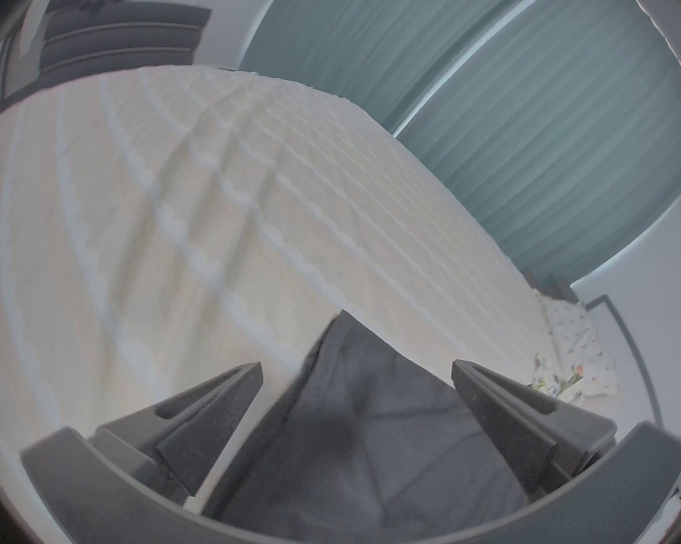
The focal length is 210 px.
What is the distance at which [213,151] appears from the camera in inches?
8.06

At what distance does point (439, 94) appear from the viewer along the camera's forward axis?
3.031ft

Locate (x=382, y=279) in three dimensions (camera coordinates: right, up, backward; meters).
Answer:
(0.052, -0.009, -0.255)

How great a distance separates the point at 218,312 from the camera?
13.6cm

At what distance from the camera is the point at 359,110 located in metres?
0.882

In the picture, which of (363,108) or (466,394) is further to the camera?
(363,108)

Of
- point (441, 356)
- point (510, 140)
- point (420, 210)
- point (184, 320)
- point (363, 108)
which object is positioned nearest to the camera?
point (184, 320)

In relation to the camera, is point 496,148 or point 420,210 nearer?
point 420,210

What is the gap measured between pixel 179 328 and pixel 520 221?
170.6cm

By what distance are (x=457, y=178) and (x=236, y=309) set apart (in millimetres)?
1476

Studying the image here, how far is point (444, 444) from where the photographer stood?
0.160 metres

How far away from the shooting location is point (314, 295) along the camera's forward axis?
0.190 meters

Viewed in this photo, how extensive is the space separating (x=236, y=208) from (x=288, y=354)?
14.3 cm

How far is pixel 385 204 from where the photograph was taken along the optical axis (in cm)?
38.0

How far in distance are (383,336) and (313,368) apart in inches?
3.46

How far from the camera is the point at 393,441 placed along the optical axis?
0.461ft

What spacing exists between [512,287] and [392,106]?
1259 millimetres

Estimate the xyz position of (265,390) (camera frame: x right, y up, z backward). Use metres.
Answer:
(-0.051, -0.080, -0.126)

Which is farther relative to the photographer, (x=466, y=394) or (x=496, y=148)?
(x=496, y=148)

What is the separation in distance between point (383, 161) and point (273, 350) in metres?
0.575

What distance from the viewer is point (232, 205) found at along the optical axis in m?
0.187

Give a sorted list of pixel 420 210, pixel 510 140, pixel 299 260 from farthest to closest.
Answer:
pixel 510 140
pixel 420 210
pixel 299 260

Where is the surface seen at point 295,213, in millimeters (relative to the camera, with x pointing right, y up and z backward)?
(-53, 67, -232)
